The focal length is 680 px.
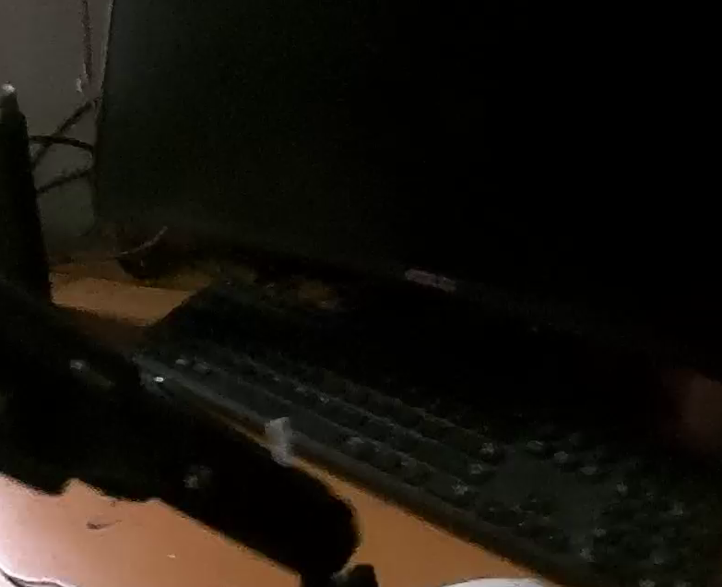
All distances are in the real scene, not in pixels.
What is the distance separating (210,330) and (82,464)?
0.425m

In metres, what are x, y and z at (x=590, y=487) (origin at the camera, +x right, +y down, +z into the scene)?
(0.136, 0.110, 0.377)

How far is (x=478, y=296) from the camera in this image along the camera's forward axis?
38.4 cm

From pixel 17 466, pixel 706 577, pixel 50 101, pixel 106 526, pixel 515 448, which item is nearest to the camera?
pixel 17 466

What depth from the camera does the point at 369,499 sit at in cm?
39.5

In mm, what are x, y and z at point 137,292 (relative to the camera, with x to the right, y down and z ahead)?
(-206, -5, 619)

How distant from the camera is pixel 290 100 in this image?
409 millimetres

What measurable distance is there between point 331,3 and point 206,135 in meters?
0.123

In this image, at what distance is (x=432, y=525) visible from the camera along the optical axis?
376 millimetres

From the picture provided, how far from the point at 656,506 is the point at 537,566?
0.083m

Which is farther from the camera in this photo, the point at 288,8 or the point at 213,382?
the point at 213,382

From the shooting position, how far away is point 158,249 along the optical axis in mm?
643

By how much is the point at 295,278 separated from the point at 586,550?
34.1cm

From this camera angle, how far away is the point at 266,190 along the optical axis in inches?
16.99

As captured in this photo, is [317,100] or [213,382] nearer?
[317,100]

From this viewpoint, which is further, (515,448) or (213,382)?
(213,382)

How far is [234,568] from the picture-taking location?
13.56 inches

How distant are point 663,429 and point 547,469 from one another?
10.7 centimetres

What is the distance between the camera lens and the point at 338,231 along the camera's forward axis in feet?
1.360

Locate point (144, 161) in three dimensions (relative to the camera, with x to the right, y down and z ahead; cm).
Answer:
(-15.3, -9.8, 47.3)

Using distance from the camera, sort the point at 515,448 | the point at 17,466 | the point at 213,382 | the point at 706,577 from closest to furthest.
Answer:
the point at 17,466, the point at 706,577, the point at 515,448, the point at 213,382

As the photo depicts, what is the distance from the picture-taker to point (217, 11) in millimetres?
419

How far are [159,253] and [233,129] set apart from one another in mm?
250
